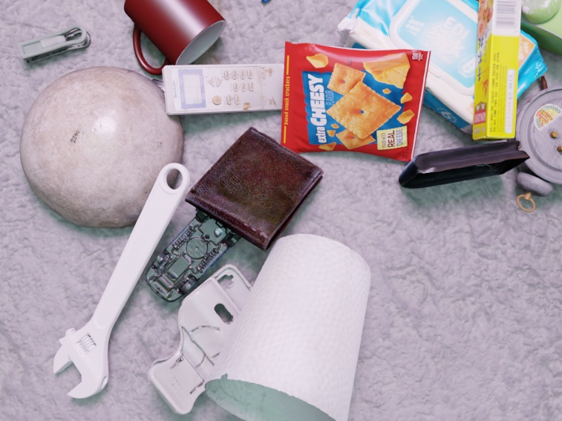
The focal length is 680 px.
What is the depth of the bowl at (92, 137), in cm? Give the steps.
Edge pixels: (20, 146), (184, 146)
True span across the view ≈ 17.0 cm
Apparent span = 184 - 20 = 164 px
Distance from the camera = focal length × true span / apparent span = 680 × 17.0 / 164 = 70.5 cm
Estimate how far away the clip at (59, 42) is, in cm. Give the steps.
Edge pixels: (21, 52), (89, 35)
True span across the view ≈ 7.7 cm
Apparent span = √((89 - 21)² + (52 - 35)²) = 70 px
Distance from the camera = focal length × true span / apparent span = 680 × 7.7 / 70 = 74.8 cm
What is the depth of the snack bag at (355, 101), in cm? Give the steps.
Edge pixels: (281, 104), (422, 103)
True span across the view ≈ 14.7 cm
Apparent span = √((422 - 281)² + (104 - 103)²) = 141 px
Distance from the camera = focal length × true span / apparent span = 680 × 14.7 / 141 = 70.9 cm
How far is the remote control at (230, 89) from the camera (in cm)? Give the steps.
Edge pixels: (163, 89), (282, 88)
True span across the view ≈ 12.7 cm
Apparent span = √((282 - 163)² + (89 - 88)²) = 119 px
Distance from the camera = focal length × true span / apparent span = 680 × 12.7 / 119 = 72.6 cm
